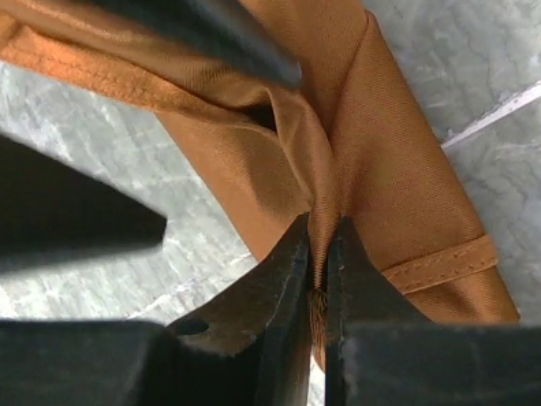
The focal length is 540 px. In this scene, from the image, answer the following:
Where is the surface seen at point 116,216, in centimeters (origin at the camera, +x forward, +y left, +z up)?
(14.2, 3.8, -0.3)

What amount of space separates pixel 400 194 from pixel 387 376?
4.96 inches

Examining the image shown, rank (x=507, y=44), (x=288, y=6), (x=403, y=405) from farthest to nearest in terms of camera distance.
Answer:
1. (x=288, y=6)
2. (x=507, y=44)
3. (x=403, y=405)

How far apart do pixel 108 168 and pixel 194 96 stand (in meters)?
0.097

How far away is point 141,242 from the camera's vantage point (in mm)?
142

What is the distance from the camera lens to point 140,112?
23.6 centimetres

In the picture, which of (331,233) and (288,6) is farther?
(288,6)

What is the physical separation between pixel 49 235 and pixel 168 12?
0.060 metres

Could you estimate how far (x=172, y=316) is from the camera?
25.7 cm

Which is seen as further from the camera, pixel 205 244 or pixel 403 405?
pixel 205 244

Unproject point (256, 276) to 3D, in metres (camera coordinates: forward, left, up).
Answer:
(0.101, 0.002, -0.013)

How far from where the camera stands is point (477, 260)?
14.8cm

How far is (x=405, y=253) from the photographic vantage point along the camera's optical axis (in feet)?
0.518

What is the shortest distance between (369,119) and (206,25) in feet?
0.232

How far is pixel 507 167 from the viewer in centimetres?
14.5

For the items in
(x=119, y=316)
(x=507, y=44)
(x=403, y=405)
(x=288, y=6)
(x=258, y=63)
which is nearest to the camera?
(x=403, y=405)

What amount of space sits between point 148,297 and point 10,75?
13.7 cm

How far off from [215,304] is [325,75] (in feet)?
0.295

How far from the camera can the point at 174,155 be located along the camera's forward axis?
22.9 centimetres

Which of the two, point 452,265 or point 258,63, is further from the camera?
point 452,265

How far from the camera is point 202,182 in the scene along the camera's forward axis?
22.3cm

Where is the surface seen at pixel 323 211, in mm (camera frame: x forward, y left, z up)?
(141, -14, -2)

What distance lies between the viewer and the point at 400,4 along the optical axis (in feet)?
0.498
